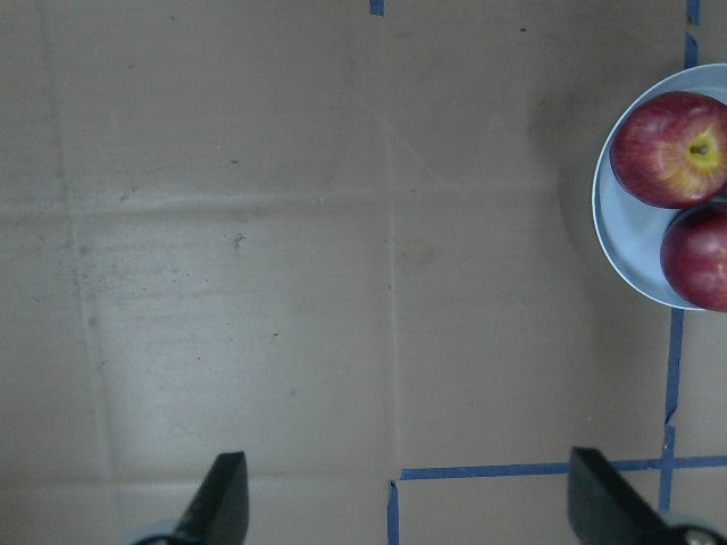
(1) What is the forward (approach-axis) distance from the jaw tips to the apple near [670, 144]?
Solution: 0.191 m
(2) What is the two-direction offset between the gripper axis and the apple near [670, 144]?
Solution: Right: 0.185 m / up: 0.124 m
